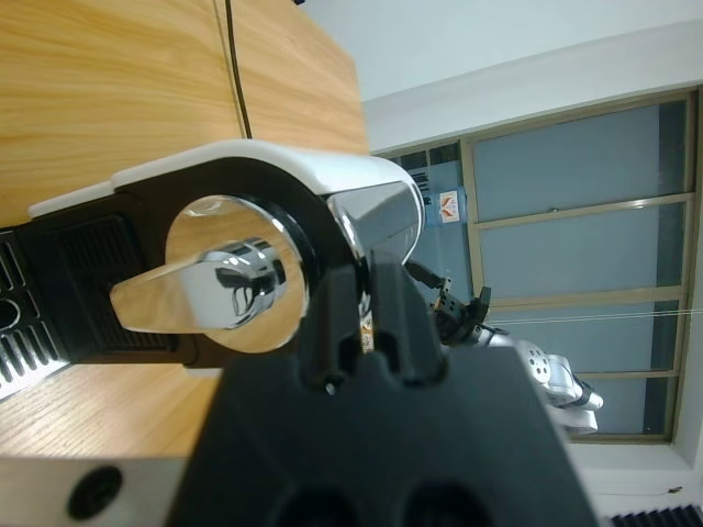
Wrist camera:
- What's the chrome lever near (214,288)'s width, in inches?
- The chrome lever near (214,288): about 1.0 in.
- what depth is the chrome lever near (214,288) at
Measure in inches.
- 4.4 in or so.
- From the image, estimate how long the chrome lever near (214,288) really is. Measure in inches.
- 2.4 in, roughly.
